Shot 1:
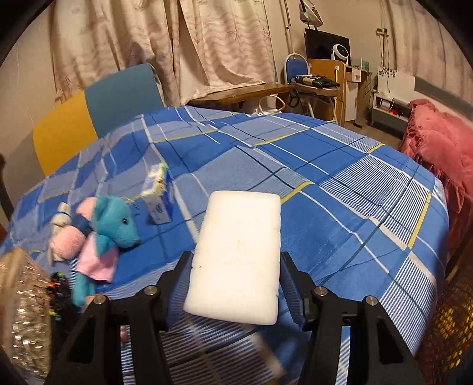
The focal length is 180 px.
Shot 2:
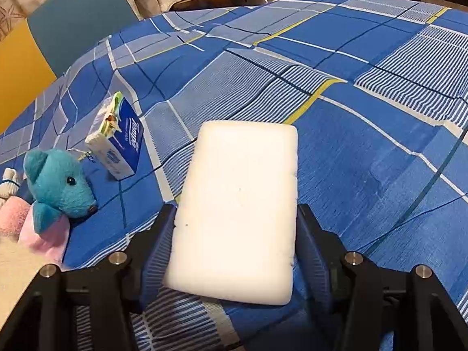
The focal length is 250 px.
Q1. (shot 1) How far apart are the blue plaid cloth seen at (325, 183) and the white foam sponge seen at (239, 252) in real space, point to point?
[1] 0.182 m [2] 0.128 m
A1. 1

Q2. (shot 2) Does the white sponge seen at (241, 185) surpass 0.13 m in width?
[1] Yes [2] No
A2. 2

